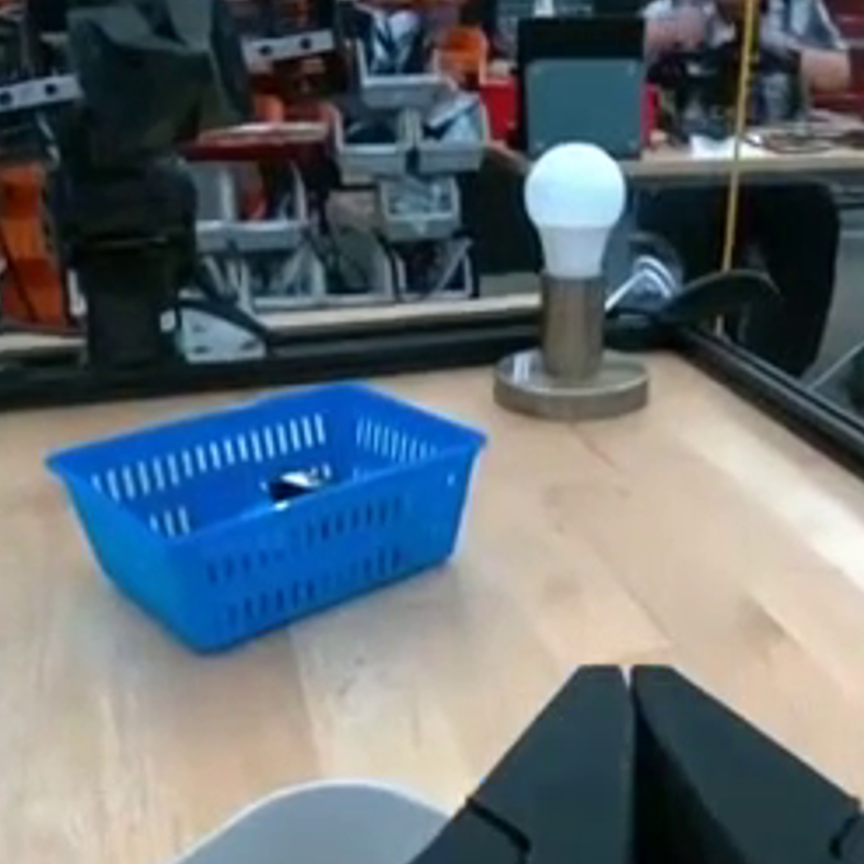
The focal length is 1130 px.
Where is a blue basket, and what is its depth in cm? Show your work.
Position in the image: (232, 561)
Opposite edges: (100, 560), (470, 466)
Size in the image = sqrt((470 - 100)^2 + (560 - 466)^2) = 382 px
True size ≈ 15.6 cm
Distance from the camera = focal length * true size / size in the image = 1130 * 15.6 / 382 = 46.1 cm
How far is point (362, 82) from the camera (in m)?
2.129
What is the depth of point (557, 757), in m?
0.082
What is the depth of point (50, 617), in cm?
46.0
